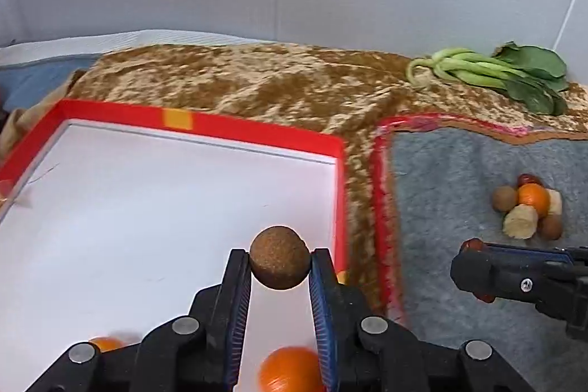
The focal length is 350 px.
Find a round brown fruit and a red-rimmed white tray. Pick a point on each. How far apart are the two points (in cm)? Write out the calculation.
Round brown fruit: at (278, 253), depth ≈ 11.0 cm
Red-rimmed white tray: at (128, 207), depth ≈ 23.5 cm
Difference across the image ≈ 11.0 cm
Depth difference = 23.5 − 11.0 = 12.5 cm
Total distance = √(difference across the image² + depth difference²) = √(11.0² + 12.5²) = 16.7 cm
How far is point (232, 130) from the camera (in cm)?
27.8
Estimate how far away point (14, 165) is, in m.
0.225
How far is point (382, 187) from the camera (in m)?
0.255
